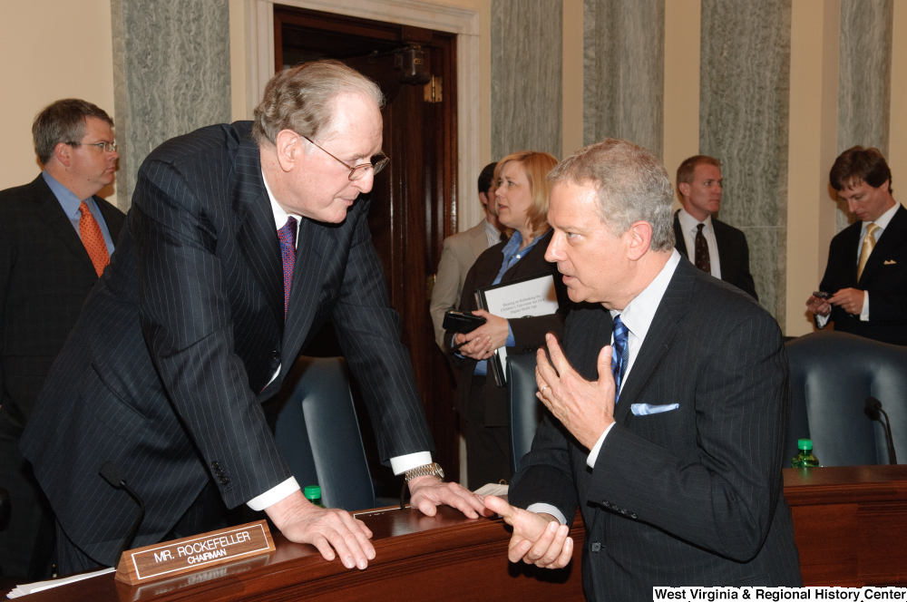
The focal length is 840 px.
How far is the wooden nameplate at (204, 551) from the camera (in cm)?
136.3
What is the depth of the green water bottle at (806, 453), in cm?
228.8
